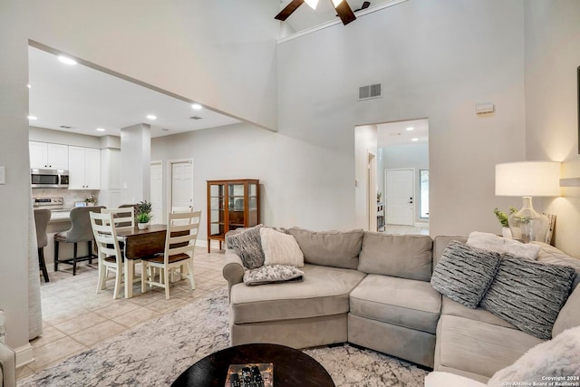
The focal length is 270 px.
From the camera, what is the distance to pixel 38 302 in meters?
2.12

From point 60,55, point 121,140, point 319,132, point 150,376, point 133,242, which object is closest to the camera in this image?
point 150,376

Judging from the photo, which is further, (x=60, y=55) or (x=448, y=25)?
(x=448, y=25)

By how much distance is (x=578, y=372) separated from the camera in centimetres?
68

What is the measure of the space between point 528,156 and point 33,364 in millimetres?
5022

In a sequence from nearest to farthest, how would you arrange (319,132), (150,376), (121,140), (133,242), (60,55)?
(150,376) < (60,55) < (133,242) < (319,132) < (121,140)

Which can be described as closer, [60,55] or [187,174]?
[60,55]

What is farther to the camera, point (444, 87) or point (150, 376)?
point (444, 87)

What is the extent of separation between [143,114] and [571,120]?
18.1 feet

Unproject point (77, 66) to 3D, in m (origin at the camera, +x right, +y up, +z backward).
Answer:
(-2.32, 1.39, -2.92)

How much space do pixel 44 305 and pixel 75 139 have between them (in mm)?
4748

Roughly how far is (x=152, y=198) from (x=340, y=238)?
5.80 m

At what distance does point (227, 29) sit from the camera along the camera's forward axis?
12.3 feet

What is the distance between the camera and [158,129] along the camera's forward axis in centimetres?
588

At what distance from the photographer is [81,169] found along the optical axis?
6.29 m

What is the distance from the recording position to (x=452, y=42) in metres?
3.54

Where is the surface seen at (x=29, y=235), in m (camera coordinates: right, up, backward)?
(-1.94, -0.31, -1.99)

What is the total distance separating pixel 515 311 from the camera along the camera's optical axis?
159 cm

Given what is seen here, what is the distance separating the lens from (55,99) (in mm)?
3928

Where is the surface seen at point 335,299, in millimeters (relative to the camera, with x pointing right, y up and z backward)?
(349, -809, -2037)

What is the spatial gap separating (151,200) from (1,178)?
5374 mm

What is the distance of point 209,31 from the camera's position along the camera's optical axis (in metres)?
3.44

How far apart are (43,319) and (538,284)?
4.02 meters
